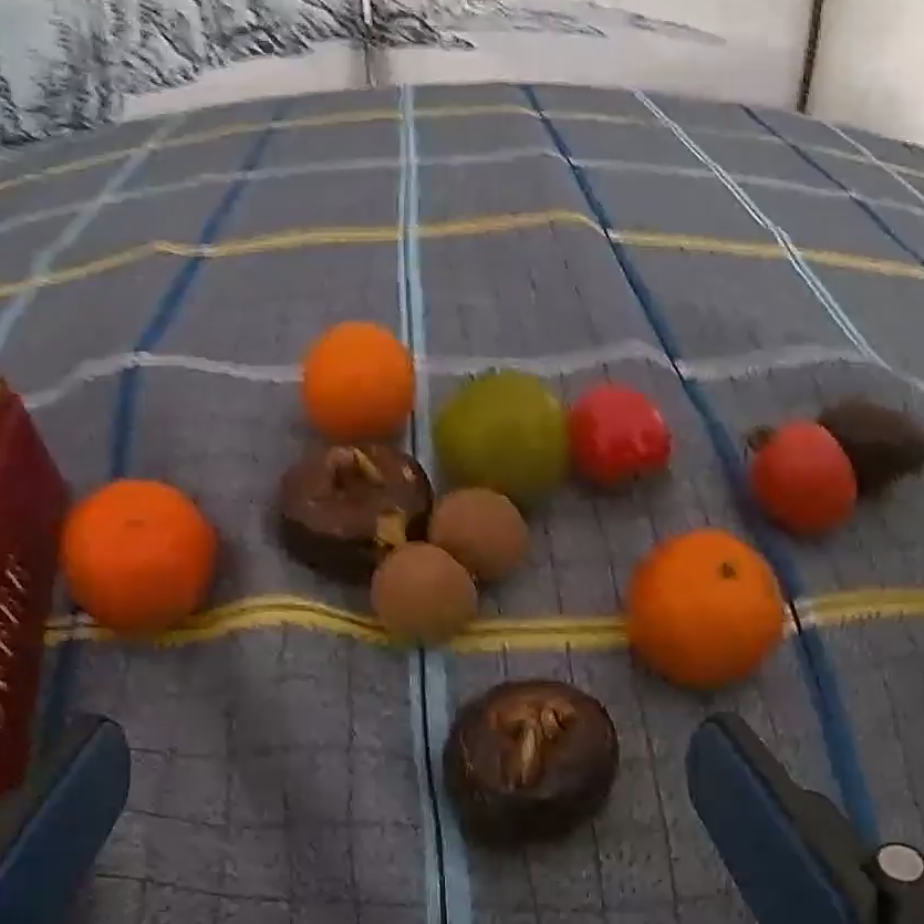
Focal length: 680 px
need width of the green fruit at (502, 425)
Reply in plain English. The width of the green fruit at (502, 425) is 0.037 m.
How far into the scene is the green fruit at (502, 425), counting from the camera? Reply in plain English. The green fruit at (502, 425) has a depth from the camera of 0.179 m.
